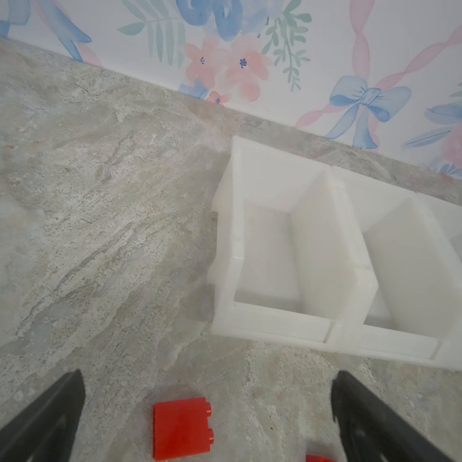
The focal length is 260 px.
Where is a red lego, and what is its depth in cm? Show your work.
Pixel: (183, 435)
Endpoints: (153, 432), (207, 425)
Apparent size = √((207 − 153)² + (432 − 425)²) = 54 px
Actual size ≈ 3.8 cm
Distance = focal length × actual size ÷ apparent size = 260 × 3.8 ÷ 54 = 18.3 cm
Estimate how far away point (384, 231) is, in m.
0.344
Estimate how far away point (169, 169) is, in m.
0.336
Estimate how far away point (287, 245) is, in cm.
32.2
